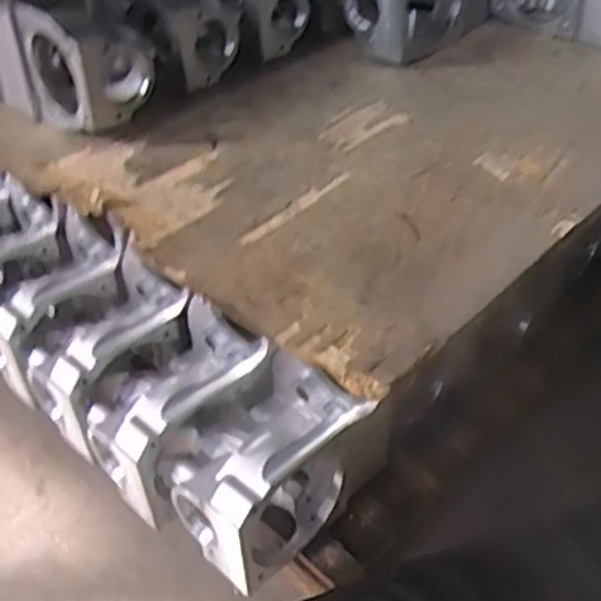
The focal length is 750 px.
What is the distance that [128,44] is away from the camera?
1101mm

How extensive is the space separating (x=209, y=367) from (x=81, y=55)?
472mm

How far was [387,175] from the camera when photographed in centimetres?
103.2

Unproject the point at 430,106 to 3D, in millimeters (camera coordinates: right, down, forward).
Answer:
(211, -311, 1199)

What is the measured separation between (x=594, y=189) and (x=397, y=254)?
30.6cm

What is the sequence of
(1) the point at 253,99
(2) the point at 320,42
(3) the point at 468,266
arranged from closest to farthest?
(3) the point at 468,266
(1) the point at 253,99
(2) the point at 320,42

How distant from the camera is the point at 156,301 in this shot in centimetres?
107.8

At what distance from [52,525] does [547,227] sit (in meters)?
0.879

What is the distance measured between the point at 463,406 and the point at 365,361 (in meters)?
0.439

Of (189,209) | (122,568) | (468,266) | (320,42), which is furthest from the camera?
(320,42)

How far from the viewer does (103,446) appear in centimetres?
100.5

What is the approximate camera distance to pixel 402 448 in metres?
1.095

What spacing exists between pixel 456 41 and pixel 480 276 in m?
0.689

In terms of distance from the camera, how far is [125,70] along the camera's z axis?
1120 mm

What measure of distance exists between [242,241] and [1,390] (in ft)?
2.080

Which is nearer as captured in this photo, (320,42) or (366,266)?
(366,266)

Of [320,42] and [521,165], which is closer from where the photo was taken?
[521,165]

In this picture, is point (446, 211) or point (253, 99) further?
point (253, 99)

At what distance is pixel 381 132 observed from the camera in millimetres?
1130

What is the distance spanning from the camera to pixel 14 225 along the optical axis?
139.5 cm

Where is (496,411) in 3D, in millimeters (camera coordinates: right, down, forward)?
(322, 183, 1195)

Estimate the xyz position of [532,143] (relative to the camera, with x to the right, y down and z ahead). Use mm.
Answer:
(340, -231, 1079)

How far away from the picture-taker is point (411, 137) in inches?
43.93
